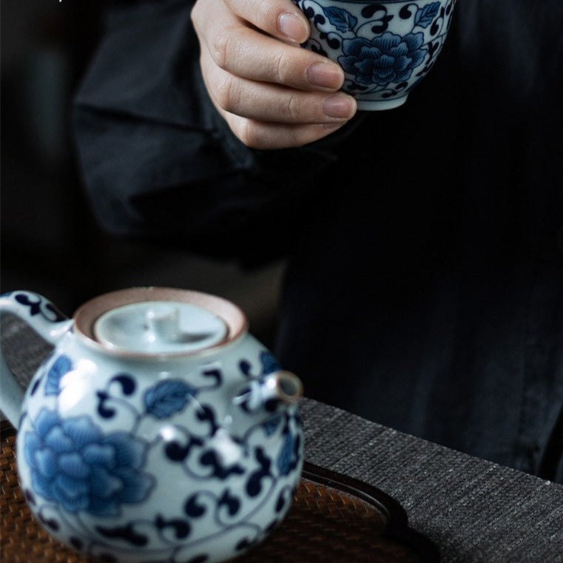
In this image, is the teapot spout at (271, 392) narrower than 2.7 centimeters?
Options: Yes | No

Yes

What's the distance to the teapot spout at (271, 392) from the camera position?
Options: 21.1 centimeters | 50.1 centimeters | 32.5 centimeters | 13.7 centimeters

50.1 centimeters

